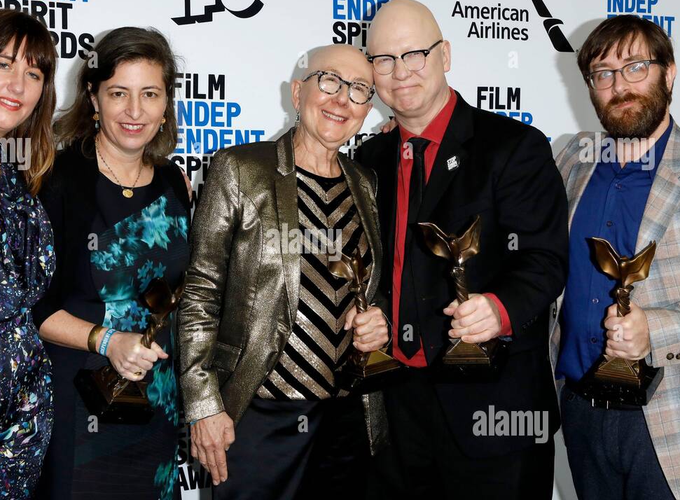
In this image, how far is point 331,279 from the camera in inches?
98.0

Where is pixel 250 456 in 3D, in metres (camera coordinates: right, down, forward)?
(-0.29, 0.66, 2.45)

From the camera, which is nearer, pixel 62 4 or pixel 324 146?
pixel 324 146

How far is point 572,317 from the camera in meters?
2.66

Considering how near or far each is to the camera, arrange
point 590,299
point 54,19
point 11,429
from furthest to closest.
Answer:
point 54,19, point 590,299, point 11,429

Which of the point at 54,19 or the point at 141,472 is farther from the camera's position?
the point at 54,19

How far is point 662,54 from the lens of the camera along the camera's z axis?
2606 mm

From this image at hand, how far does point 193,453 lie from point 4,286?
31.5 inches

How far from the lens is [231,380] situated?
7.96 feet

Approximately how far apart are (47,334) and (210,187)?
0.69 metres

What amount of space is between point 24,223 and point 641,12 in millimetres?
3552

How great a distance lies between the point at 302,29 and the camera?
148 inches

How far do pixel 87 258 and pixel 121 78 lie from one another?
0.58 metres

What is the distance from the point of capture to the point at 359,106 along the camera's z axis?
2.54m

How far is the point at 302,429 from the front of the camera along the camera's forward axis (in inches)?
96.5

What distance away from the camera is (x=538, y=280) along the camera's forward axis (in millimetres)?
2428

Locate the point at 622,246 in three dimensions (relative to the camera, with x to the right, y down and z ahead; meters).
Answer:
(0.93, -0.01, 2.59)

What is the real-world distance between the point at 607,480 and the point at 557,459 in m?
1.74

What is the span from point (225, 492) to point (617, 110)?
179 centimetres

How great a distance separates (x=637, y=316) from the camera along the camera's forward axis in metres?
2.33

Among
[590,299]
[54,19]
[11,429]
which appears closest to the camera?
[11,429]

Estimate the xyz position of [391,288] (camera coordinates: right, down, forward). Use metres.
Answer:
(0.17, 0.13, 2.66)
